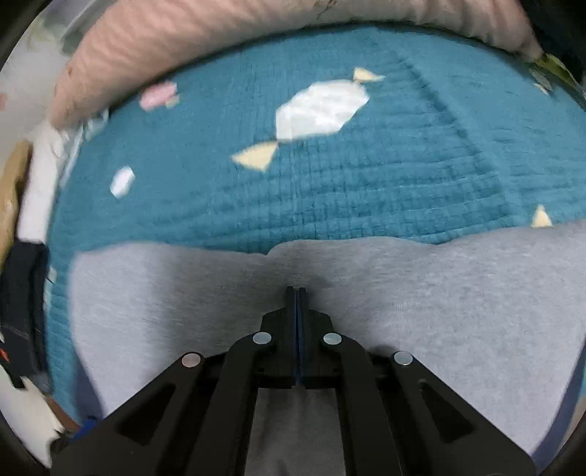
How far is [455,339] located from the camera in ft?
0.278

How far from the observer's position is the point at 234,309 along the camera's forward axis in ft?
0.398

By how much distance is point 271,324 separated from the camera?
0.089m

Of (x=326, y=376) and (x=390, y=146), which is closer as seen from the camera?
(x=326, y=376)

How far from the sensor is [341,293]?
112mm

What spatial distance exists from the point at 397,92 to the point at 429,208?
0.407 ft

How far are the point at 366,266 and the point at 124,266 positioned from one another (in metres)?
0.163

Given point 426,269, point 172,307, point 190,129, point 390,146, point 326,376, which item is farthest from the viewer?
point 190,129

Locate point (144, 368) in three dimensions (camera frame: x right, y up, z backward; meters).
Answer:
(-0.100, -0.087, -0.109)

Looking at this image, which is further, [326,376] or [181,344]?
[181,344]

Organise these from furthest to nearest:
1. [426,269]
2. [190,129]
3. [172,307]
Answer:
[190,129]
[172,307]
[426,269]

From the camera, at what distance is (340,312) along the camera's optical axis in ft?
0.355

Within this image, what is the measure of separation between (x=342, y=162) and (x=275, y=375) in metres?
0.135

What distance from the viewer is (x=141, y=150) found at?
8.68 inches

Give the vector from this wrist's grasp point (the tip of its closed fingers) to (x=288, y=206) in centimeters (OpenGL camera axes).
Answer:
(-0.4, 5.8, -1.6)

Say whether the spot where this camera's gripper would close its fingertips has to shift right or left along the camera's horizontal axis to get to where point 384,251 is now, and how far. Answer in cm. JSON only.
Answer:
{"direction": "right", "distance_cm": 4.8}

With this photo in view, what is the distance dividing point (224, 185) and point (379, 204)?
11.3 cm

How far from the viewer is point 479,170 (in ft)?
0.401

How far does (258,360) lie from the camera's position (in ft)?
0.230

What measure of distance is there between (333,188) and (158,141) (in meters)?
0.217

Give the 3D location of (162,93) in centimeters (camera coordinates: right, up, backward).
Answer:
(-21.1, 23.7, -26.4)

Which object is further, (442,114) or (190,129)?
(190,129)

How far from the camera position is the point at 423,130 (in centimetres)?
14.3

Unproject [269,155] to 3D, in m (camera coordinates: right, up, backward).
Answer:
(-0.019, 0.064, -0.165)

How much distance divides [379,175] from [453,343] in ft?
0.367

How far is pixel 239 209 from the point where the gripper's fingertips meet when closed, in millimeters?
73

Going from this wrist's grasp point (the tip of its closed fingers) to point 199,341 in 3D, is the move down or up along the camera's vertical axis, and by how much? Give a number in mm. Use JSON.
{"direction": "down", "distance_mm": 24}
